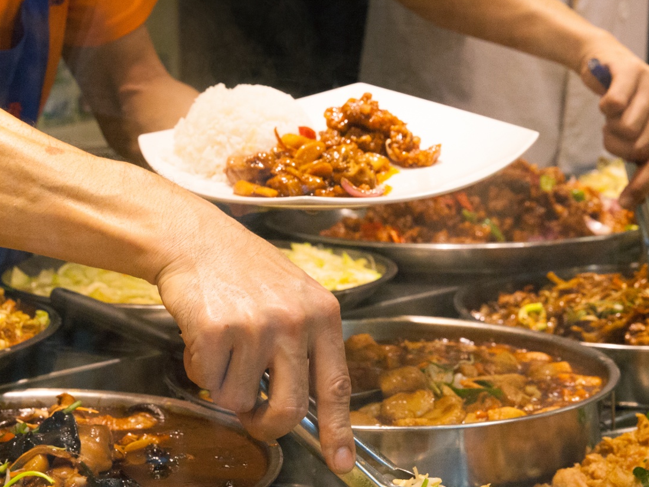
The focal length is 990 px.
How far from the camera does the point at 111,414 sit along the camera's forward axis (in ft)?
6.66

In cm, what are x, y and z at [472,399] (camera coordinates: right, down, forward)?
(33, 35, 220)

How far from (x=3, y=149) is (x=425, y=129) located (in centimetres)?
109

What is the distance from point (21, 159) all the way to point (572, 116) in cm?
214

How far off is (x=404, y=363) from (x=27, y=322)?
0.93m

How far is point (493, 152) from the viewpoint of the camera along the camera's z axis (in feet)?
7.39

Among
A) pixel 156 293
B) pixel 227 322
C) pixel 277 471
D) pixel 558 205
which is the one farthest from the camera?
pixel 558 205

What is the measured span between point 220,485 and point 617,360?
46.2 inches

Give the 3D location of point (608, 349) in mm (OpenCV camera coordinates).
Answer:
(705, 263, 2454)

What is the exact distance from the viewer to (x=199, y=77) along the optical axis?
2477 mm

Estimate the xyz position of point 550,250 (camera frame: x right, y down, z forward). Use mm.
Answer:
(710, 24, 3120)

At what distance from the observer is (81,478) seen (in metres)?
1.73

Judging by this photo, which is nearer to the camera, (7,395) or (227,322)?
(227,322)

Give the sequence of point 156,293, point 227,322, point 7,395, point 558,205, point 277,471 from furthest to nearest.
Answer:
point 558,205 → point 156,293 → point 7,395 → point 277,471 → point 227,322

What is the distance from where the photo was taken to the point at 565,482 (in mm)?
1897

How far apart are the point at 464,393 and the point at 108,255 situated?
980 millimetres

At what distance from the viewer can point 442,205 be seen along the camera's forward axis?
327 cm

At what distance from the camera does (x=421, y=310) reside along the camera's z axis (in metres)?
2.97

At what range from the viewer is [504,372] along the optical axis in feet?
7.83

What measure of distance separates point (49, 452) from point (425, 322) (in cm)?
119

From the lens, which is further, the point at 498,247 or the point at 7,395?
the point at 498,247

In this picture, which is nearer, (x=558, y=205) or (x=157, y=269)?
(x=157, y=269)

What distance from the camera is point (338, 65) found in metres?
2.57
